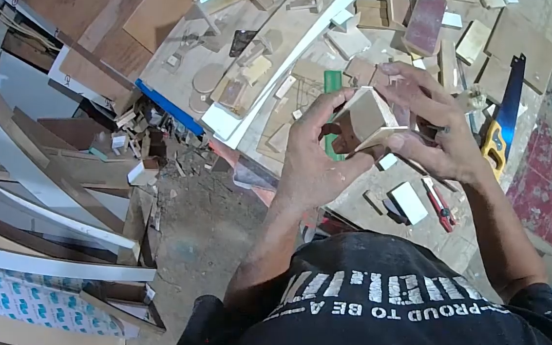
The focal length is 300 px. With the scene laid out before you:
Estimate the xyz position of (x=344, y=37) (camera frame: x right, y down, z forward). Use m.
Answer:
(0.172, -0.366, 0.741)

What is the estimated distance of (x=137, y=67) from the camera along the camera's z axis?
1290 millimetres

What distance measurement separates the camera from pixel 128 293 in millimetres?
1514

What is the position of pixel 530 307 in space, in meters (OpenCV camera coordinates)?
(0.298, 0.176, 0.240)

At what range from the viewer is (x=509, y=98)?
25.58 inches

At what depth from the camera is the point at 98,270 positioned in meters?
1.417

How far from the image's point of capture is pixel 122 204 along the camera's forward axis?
1630 millimetres

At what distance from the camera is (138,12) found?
3.591 feet

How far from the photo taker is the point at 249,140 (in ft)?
2.607

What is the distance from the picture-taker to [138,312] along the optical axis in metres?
1.532

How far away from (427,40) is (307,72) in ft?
1.141

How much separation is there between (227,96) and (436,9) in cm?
64.1

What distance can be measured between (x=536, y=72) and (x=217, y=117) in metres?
0.989

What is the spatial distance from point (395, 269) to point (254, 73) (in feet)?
1.957

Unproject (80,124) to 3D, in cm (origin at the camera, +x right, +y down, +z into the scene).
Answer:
(-108.0, -23.7, 135.6)

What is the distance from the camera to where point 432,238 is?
686 mm

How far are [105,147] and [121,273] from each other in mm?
680

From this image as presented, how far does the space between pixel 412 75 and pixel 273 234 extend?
0.765 ft
